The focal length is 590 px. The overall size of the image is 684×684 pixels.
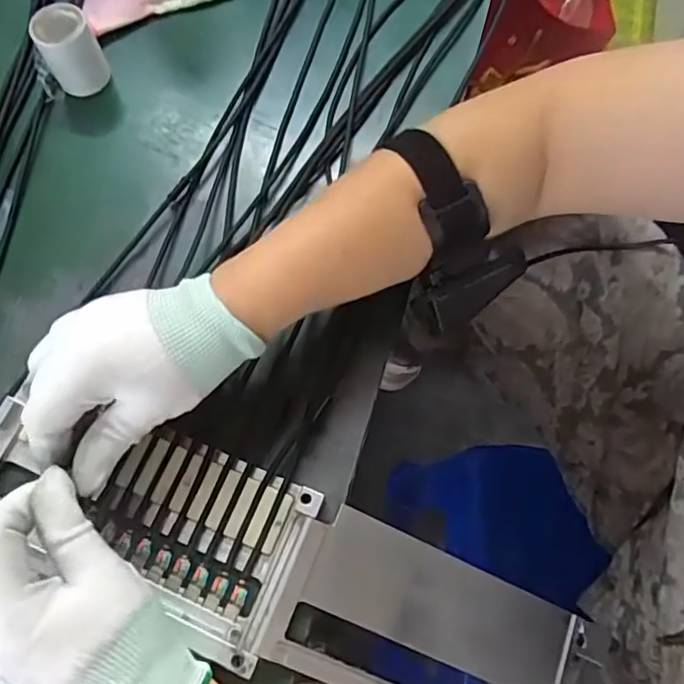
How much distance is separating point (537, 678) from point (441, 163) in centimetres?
31.3

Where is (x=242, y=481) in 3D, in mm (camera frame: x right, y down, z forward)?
(-60, 82, 350)

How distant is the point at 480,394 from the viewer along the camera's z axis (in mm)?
963

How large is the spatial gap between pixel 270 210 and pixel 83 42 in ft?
0.622

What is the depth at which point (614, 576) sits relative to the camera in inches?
17.66

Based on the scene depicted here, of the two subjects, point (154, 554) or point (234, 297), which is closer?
point (234, 297)

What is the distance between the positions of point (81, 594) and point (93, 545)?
2.3cm

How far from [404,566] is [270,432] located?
0.366 ft

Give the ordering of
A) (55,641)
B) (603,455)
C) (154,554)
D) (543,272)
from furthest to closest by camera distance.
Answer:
1. (603,455)
2. (543,272)
3. (154,554)
4. (55,641)

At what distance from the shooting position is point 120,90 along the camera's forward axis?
462mm

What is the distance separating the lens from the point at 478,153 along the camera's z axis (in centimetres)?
32.2

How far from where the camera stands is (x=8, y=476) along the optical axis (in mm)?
355

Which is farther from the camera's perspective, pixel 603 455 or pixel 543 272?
pixel 603 455

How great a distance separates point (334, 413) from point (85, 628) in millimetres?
173

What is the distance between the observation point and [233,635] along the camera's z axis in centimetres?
31.5

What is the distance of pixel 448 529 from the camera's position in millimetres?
692

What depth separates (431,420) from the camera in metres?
0.997

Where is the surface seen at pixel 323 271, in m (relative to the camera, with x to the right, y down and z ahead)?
(-0.011, -0.037, 0.310)

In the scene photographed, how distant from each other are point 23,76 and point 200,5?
157mm

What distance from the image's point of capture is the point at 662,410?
42.4 cm

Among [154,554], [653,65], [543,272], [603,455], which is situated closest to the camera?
[653,65]

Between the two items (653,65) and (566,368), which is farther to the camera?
(566,368)

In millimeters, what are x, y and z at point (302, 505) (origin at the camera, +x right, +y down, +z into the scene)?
(-23, 92, 333)
